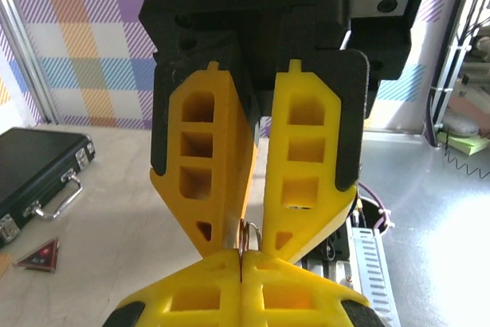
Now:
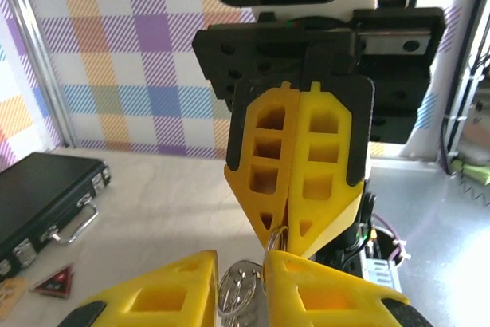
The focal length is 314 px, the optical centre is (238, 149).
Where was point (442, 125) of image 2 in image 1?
[429, 97]
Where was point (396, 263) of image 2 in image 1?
[381, 231]
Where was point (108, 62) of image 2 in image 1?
[89, 33]
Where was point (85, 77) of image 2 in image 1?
[65, 50]
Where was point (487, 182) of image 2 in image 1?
[470, 152]
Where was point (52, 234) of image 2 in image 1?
[35, 210]
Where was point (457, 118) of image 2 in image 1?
[444, 89]
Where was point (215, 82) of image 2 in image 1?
moved
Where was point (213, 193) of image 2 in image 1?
hidden
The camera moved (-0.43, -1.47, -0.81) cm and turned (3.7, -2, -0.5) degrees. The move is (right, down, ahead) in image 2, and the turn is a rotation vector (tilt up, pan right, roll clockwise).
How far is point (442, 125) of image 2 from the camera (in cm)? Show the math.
In image 1: (429, 97)
Lens distortion: small
Corrected for the turn = (429, 97) rotated by (-3.7, 2, 0.5) degrees = (443, 118)
Shift in y = 118 - 125 = -7 px, too small to triangulate
Depth by eye ~ 68.5 cm
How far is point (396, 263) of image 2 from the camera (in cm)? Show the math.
In image 1: (381, 231)
Lens distortion: small
Corrected for the turn = (381, 231) rotated by (-3.7, 2, 0.5) degrees = (397, 256)
Shift in y = 256 - 263 = -7 px, too small to triangulate
Depth by eye ~ 49.3 cm
